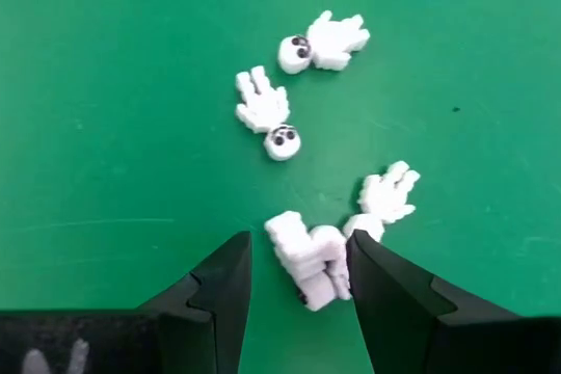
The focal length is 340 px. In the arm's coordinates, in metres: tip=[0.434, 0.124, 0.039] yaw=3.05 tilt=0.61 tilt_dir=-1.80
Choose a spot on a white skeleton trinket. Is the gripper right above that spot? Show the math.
White skeleton trinket: pixel (309, 260)
Going straight down, the gripper lands at: (300, 246)
Offset right in the picture: about 0.003 m
Offset up in the picture: about -0.005 m
Picture right, in the arm's axes = (cos(yaw), sin(yaw)) = (cos(3.05), sin(3.05)) = (-0.996, 0.091)
Picture up, in the arm's axes = (-sin(yaw), cos(yaw)) = (-0.091, -0.996)
Move = offset right * picture right + offset up * picture up = 0.003 * (-0.996, 0.091) + (-0.005) * (-0.091, -0.996) = (-0.003, 0.005) m
New position = tip + move = (0.434, 0.124) + (-0.003, 0.005) = (0.431, 0.129) m
Distance to move = sqrt((-0.003)^2 + 0.005^2) = 0.006 m
Lined up (within 0.02 m)? 0.006 < 0.02, so yes
